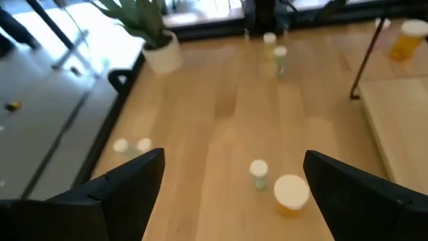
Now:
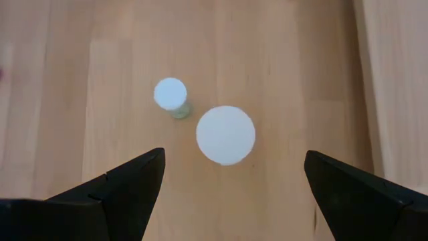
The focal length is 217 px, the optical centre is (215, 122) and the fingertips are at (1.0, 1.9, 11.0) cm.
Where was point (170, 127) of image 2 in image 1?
[253, 194]
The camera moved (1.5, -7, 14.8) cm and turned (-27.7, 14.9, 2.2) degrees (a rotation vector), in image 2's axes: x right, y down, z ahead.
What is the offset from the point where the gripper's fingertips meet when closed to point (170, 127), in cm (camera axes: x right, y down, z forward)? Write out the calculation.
In image 1: (253, 194)
Lens distortion: small
Corrected for the turn = (253, 194) rotated by (27.7, -14.9, -2.2) degrees = (195, 85)
Disparity in y = 85 - 127 = -42 px
Pixels from centre = 85 - 122 = -37 px
Depth = (focal length × move down - pixels from centre × move ahead) / disparity = (217 × (-7) - (-37) × 14.8) / (-42) = (-1519 - (-547.6)) / (-42) = -971.4 / (-42) = 23.1 cm
Right of the camera = (x - centre x) × depth / focal length = (170 - 215) × 23.1 / 217 = -4.8 cm
Down from the camera = (y - centre y) × depth / focal length = (127 - 122) × 23.1 / 217 = 0.5 cm
From the fingertips = (right, down, depth) - fingertips = (-4.8, 0.5, 23.1) - (1.0, 1.9, 11.0) = (-5.8, -1.4, 12.1) cm
Would the fingertips close on that exact spot? no
